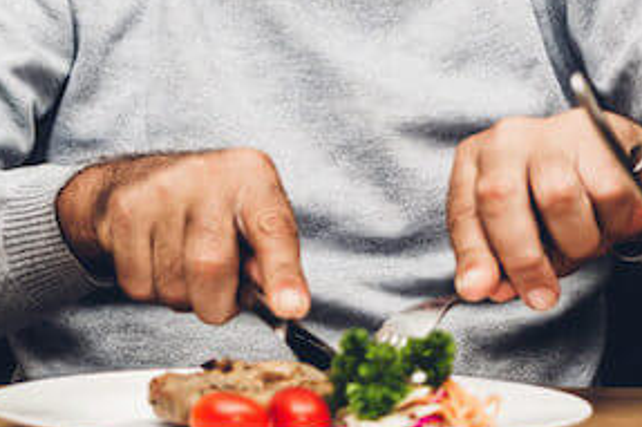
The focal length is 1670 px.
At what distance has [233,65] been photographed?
67.0 inches

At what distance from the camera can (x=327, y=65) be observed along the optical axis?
169 cm

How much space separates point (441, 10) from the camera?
173 cm

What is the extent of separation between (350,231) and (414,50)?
0.67 feet

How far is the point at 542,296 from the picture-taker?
1081 mm

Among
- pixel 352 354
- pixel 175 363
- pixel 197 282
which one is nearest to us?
pixel 352 354

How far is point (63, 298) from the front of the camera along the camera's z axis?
1355 millimetres

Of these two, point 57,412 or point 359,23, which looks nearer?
point 57,412

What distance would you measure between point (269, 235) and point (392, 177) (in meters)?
0.66

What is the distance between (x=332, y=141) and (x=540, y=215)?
1.94 ft

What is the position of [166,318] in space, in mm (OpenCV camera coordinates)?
(-148, 101, 1597)

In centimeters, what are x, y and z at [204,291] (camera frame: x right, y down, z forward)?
(-8, 5, 108)

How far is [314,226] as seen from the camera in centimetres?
167

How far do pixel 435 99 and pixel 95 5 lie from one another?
1.20ft

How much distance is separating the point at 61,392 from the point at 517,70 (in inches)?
32.6

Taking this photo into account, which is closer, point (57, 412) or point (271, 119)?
point (57, 412)

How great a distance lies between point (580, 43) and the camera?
70.0 inches

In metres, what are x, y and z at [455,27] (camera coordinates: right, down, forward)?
(0.14, -0.19, 1.73)

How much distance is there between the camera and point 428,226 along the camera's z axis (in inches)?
66.6

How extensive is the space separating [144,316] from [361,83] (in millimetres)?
325

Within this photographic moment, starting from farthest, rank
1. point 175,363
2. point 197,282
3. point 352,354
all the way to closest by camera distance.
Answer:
1. point 175,363
2. point 197,282
3. point 352,354

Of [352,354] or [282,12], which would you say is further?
[282,12]

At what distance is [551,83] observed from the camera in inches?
68.9
